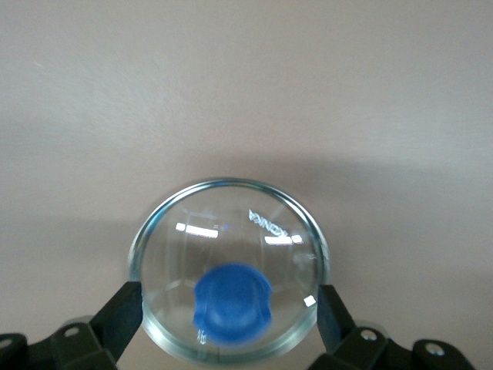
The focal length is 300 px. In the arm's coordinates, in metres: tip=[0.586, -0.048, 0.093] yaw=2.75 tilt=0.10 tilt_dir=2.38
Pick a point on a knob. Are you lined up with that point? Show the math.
Knob: at (232, 303)
Where the gripper would land: (228, 271)
Gap right in the image ≈ 0.002 m
Gap up in the image ≈ -0.022 m
Image right, in the arm's axes = (cos(yaw), sin(yaw)) = (cos(2.75), sin(2.75)) = (-0.924, 0.382)
Image up, in the arm's axes = (-sin(yaw), cos(yaw)) = (-0.382, -0.924)
Move = gap right × image right + gap up × image up = 0.002 × (-0.924, 0.382) + (-0.022) × (-0.382, -0.924) = (0.007, 0.021) m
Target = tip + move = (0.586, -0.048) + (0.007, 0.021) = (0.593, -0.027) m
Length of the move = √(0.007² + 0.021²) = 0.022 m
Lined up (within 0.02 m)? 0.022 ≥ 0.02, so no
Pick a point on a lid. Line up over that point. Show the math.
Lid: at (232, 223)
Where the gripper would land: (228, 271)
Gap right in the image ≈ 0.005 m
Gap up in the image ≈ 0.020 m
Image right, in the arm's axes = (cos(yaw), sin(yaw)) = (cos(2.75), sin(2.75)) = (-0.924, 0.382)
Image up, in the arm's axes = (-sin(yaw), cos(yaw)) = (-0.382, -0.924)
Move = gap right × image right + gap up × image up = 0.005 × (-0.924, 0.382) + 0.020 × (-0.382, -0.924) = (-0.012, -0.017) m
Target = tip + move = (0.586, -0.048) + (-0.012, -0.017) = (0.574, -0.065) m
Length of the move = √((-0.012)² + (-0.017)²) = 0.021 m
Lined up to begin with (within 0.02 m)? 0.021 ≥ 0.02, so no
